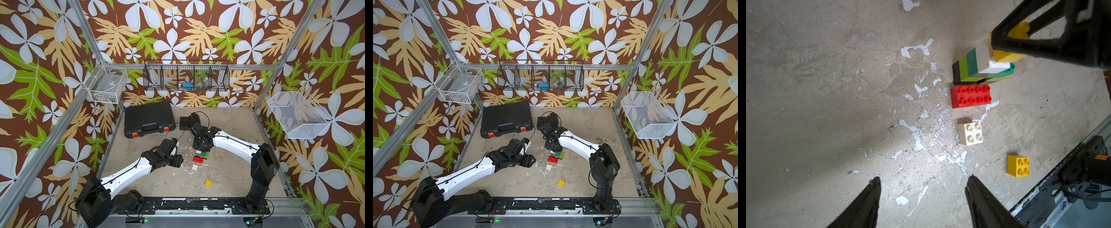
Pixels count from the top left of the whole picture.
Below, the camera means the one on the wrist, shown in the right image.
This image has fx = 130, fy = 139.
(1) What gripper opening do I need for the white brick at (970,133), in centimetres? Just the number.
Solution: 3.7
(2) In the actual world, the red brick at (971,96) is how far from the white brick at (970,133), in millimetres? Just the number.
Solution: 54
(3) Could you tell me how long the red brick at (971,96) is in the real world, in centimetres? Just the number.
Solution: 6.7
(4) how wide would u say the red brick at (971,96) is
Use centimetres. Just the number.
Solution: 3.1
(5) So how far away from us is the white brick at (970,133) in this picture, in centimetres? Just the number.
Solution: 19.9
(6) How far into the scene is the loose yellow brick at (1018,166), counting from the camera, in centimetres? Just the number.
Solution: 22.8
